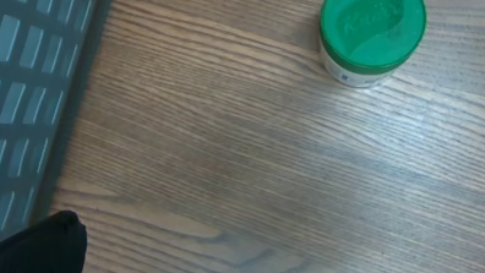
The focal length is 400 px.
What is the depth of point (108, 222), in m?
0.326
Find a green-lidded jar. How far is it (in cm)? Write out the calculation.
Position in the image: (372, 23)
Edge pixels: (321, 27), (425, 27)
Apparent span = 425 - 321 = 104 px
Real span ≈ 6.3 cm
Distance from the camera = focal length * real span / apparent span = 400 * 6.3 / 104 = 24.2 cm
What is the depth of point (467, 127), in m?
0.315
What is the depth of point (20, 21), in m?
0.230
